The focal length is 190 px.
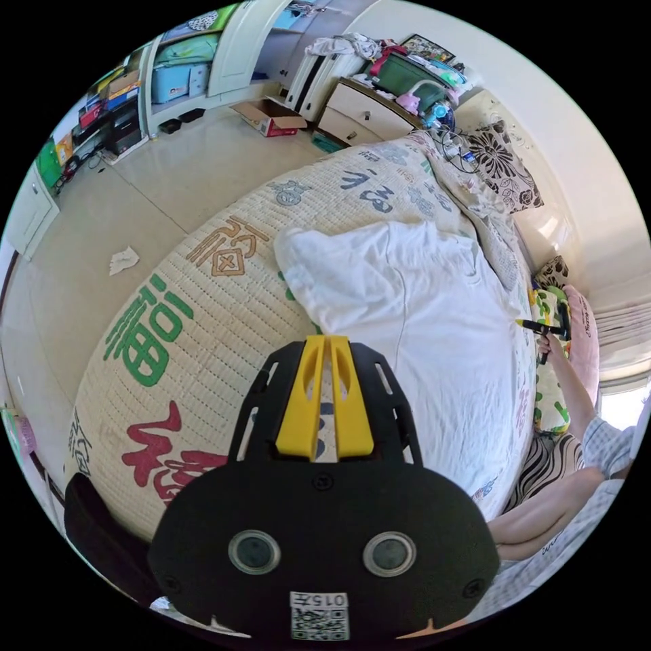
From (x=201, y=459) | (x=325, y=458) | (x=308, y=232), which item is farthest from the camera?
(x=308, y=232)

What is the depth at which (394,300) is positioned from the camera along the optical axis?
0.869 feet

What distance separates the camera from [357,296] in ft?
0.795

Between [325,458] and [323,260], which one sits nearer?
[325,458]

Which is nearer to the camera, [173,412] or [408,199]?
[173,412]

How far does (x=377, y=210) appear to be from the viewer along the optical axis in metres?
0.297

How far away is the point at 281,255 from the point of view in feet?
0.710

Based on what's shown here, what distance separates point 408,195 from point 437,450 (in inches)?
20.98

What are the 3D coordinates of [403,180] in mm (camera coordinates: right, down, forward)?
(190, -383, 368)

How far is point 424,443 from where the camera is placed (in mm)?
245

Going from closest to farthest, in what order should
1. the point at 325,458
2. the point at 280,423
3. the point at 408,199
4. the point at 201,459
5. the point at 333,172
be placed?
the point at 280,423 → the point at 201,459 → the point at 325,458 → the point at 333,172 → the point at 408,199

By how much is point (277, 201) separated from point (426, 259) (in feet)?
0.918

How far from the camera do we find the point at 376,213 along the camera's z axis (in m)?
0.294

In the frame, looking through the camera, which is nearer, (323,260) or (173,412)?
(173,412)

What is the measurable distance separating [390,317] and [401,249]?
0.136m

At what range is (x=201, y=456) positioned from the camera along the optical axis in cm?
13.9

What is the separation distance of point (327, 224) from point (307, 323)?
153mm

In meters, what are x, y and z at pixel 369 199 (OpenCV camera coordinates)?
(0.074, -0.243, 0.297)

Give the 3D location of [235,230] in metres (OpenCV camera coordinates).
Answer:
(-0.119, -0.127, 0.205)

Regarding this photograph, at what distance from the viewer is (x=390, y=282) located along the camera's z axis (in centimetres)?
27.0

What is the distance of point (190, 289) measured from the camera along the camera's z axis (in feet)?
0.561

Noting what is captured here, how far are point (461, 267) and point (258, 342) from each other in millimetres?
449

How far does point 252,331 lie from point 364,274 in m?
0.164
